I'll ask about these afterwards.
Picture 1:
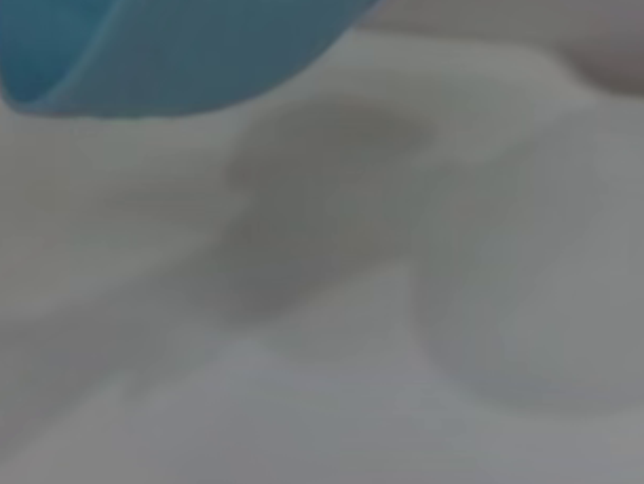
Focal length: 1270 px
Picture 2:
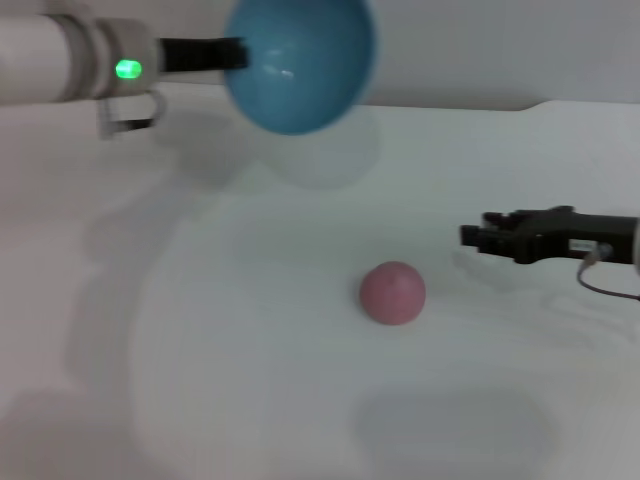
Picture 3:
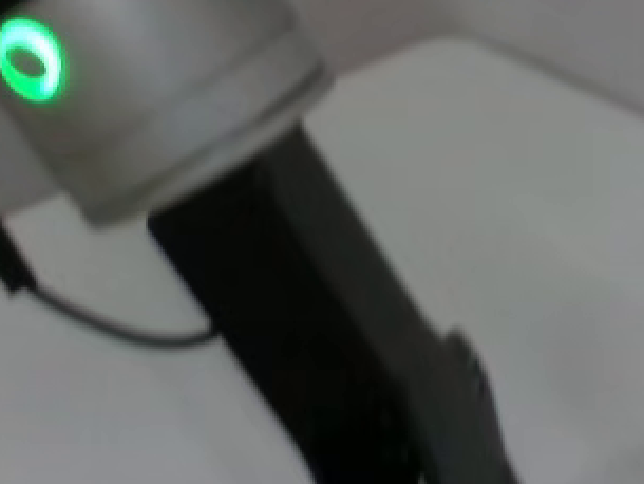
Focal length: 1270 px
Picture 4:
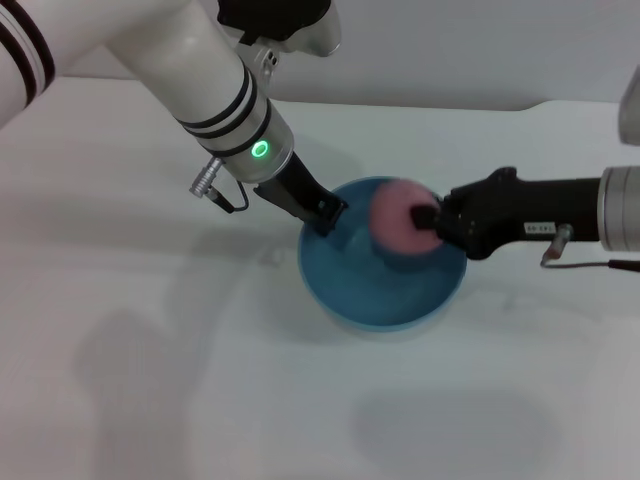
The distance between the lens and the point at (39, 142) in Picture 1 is 690 mm.
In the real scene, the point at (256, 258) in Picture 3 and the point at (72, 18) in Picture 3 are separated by 68 mm, point to point.
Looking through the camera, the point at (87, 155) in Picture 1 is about 653 mm away.
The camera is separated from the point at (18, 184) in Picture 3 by 856 mm.
